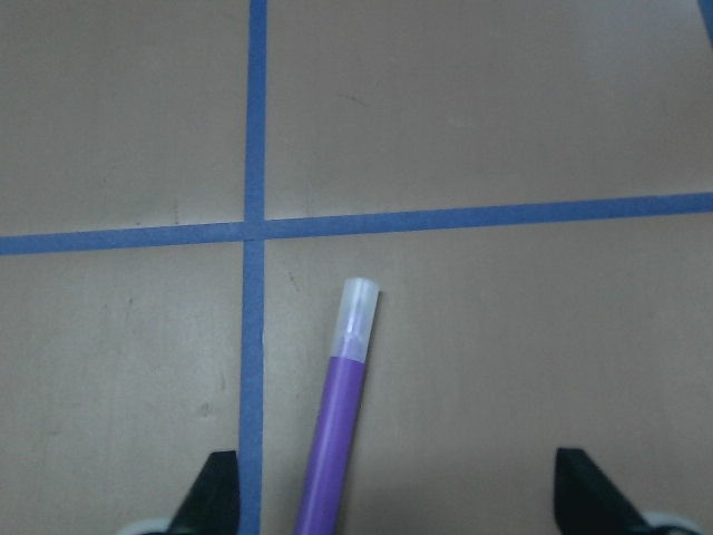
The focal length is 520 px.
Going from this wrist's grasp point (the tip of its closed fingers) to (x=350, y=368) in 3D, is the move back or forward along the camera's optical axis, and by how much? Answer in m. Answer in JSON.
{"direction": "forward", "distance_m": 0.032}

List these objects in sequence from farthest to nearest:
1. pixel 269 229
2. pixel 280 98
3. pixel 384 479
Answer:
pixel 280 98 → pixel 269 229 → pixel 384 479

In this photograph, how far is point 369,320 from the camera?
20.0 cm

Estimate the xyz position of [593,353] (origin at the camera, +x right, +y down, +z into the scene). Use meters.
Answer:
(0.090, 0.034, 0.199)

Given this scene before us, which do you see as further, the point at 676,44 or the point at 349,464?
the point at 676,44

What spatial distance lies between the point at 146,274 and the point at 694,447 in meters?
0.223

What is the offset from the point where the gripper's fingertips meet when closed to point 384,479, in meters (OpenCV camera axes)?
(-0.003, 0.018, 0.025)

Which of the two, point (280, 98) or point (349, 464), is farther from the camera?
point (280, 98)

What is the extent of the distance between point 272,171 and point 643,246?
163mm

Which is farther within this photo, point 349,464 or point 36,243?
point 36,243

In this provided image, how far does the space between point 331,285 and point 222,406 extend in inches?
2.48

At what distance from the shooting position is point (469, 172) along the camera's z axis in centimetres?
23.0

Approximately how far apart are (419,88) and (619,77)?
0.096 meters

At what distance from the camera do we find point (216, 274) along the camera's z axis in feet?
0.710

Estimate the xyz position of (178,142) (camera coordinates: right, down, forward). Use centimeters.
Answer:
(-8.5, -5.8, 24.0)

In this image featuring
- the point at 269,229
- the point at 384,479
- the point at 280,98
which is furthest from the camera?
the point at 280,98

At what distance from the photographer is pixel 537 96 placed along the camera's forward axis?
243 millimetres

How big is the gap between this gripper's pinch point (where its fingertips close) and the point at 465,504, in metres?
0.041

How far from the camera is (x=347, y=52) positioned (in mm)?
256

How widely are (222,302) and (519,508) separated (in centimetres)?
13.6

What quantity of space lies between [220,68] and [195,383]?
0.505ft

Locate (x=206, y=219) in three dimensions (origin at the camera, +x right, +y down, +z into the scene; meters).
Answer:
(-0.068, -0.021, 0.226)

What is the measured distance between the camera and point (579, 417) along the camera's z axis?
19.1 cm

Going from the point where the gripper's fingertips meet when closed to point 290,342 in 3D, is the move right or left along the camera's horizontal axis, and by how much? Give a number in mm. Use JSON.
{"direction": "left", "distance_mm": 40}

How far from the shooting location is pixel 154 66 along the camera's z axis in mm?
257

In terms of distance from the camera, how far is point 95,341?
0.208 m

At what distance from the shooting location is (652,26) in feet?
0.838
